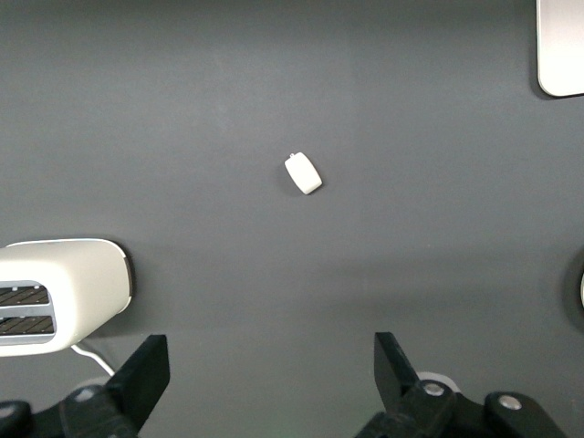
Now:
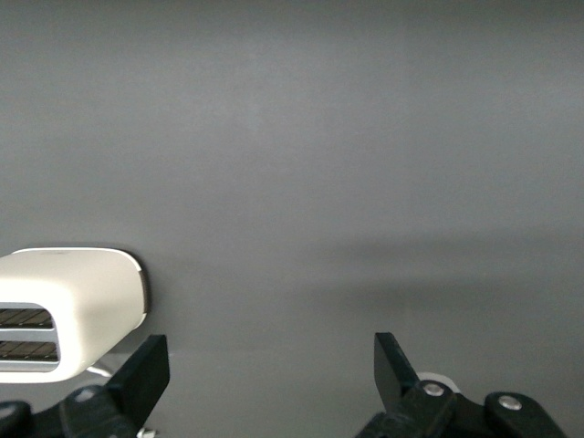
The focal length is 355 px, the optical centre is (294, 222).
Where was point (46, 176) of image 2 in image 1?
[37, 176]
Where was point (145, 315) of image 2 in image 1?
[131, 298]
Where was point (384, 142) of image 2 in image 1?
[336, 134]
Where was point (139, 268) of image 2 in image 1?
[124, 255]
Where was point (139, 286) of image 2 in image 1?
[124, 272]
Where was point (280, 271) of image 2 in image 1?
[251, 252]
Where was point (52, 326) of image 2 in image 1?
[48, 301]
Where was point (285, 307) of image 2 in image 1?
[257, 285]
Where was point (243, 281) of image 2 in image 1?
[219, 262]
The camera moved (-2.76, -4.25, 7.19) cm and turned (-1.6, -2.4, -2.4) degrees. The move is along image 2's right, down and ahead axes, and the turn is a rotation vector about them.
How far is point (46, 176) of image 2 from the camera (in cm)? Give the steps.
In image 1: (37, 176)
Lens distortion: small
Corrected for the turn = (37, 176) rotated by (1.6, 2.4, 2.4) degrees = (60, 157)
Disparity in y = 157 - 176 = -19 px
Pixels from centre = 157 - 222 = -65 px
Depth = (focal length * move down - pixels from centre * move ahead) / disparity = (355 * (-4.25) - (-65) * 7.19) / (-19) = (-1508.75 - (-467.35)) / (-19) = -1041.4 / (-19) = 54.8 cm
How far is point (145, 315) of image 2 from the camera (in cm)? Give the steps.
In image 1: (131, 298)
Lens distortion: small
Corrected for the turn = (131, 298) rotated by (1.6, 2.4, 2.4) degrees = (147, 280)
Disparity in y = 280 - 315 = -35 px
Pixels from centre = 280 - 222 = 58 px
Depth = (focal length * move down - pixels from centre * move ahead) / disparity = (355 * (-4.25) - 58 * 7.19) / (-35) = (-1508.75 - 417.02) / (-35) = -1925.77 / (-35) = 55.0 cm
